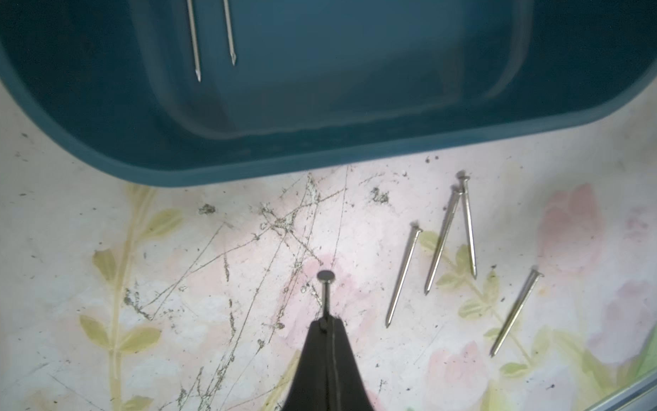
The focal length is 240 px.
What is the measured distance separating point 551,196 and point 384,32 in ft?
0.526

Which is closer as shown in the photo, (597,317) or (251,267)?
(251,267)

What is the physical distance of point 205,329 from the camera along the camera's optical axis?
167mm

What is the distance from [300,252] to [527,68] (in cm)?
17.9

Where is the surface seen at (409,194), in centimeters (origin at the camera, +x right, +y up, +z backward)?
(5.5, 0.7, -16.2)

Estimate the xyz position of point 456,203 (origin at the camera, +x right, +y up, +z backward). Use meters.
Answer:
(0.087, 0.002, -0.164)

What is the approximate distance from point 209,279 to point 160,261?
1.25 inches

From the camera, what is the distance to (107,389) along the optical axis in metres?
0.168

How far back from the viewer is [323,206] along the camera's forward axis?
6.21 inches

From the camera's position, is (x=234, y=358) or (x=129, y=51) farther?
(x=234, y=358)

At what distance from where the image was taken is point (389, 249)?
0.169 m

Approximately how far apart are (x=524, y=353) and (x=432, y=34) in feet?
0.787

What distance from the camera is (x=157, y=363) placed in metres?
0.168

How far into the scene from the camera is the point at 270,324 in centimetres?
17.1

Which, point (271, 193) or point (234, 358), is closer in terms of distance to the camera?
point (271, 193)

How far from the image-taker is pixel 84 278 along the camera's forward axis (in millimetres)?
151

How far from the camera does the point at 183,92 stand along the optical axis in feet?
0.427

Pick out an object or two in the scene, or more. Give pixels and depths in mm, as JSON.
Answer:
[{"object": "box", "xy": [247, 168], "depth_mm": 84}]
